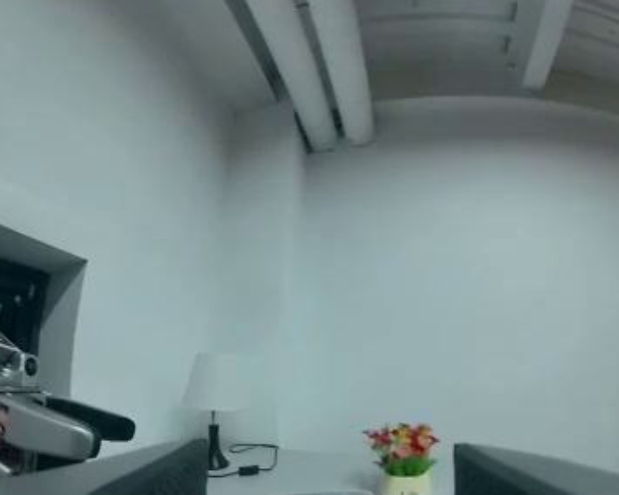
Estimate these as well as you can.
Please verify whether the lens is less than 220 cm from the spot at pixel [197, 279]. Yep.
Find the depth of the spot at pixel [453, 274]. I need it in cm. 112.1 cm.
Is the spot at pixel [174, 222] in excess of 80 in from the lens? Nope.
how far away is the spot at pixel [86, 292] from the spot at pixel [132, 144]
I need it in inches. 22.0 in.
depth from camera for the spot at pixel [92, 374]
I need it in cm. 57.7 cm.
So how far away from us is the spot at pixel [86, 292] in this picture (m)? 0.638 m.
